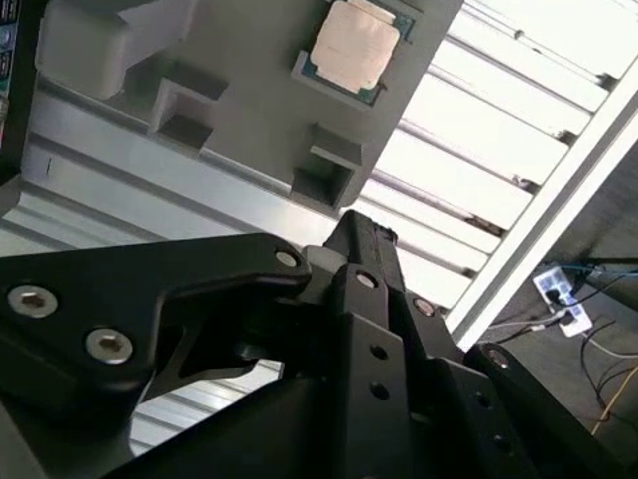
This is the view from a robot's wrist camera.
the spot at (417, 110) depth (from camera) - 34.9 cm
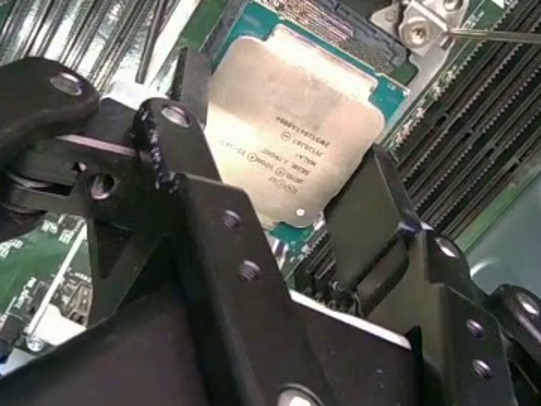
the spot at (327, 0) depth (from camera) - 16.5 cm
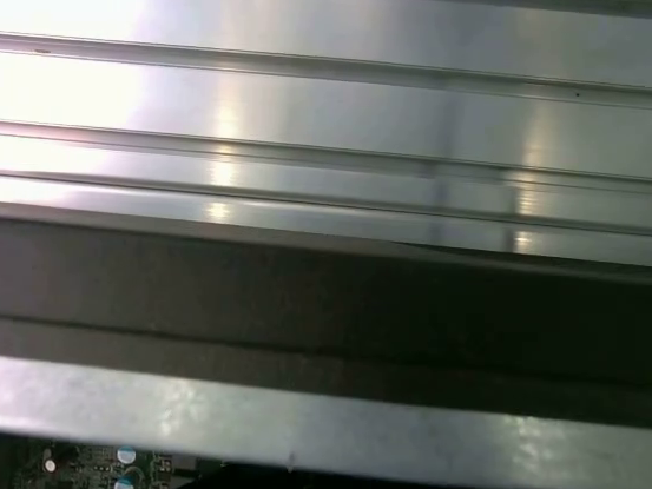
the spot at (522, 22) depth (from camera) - 19.9 cm
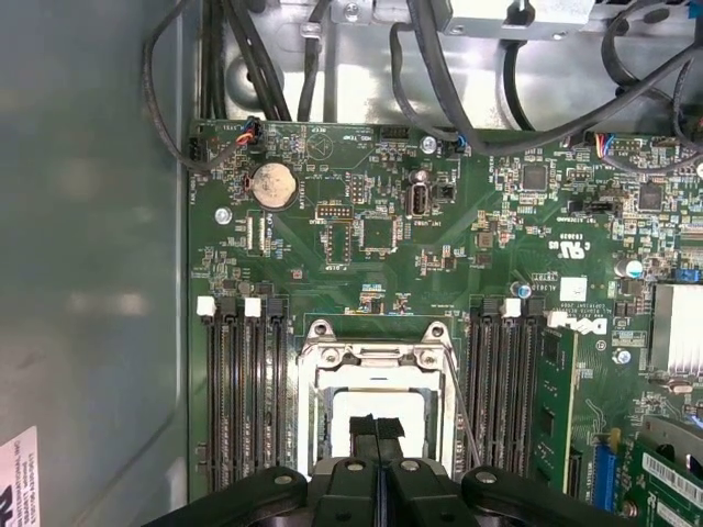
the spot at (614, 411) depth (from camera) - 21.8 cm
